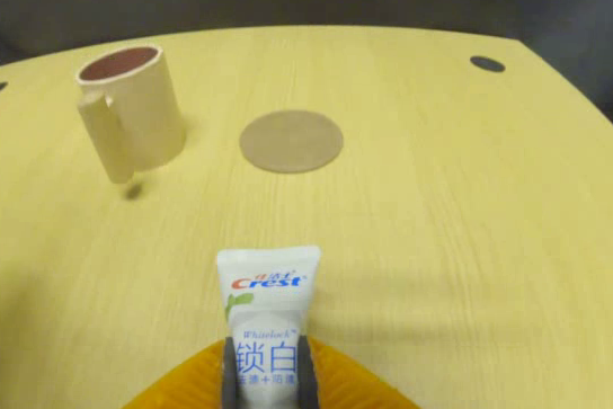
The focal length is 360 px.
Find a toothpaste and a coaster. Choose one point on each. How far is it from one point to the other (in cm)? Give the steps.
Toothpaste: pixel (268, 277), depth: about 16.1 cm
Coaster: pixel (294, 136), depth: about 32.8 cm
Difference in the image plane: about 10.0 cm
Depth difference = 32.8 - 16.1 = 16.7 cm
Straight-line distance = sqrt(difference in the image plane^2 + depth difference^2) = sqrt(10.0^2 + 16.7^2) = 19.5 cm
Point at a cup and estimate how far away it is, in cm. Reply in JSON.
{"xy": [129, 108], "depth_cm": 26.4}
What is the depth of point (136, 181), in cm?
30.1
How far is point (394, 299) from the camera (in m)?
0.20
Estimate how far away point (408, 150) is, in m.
0.30
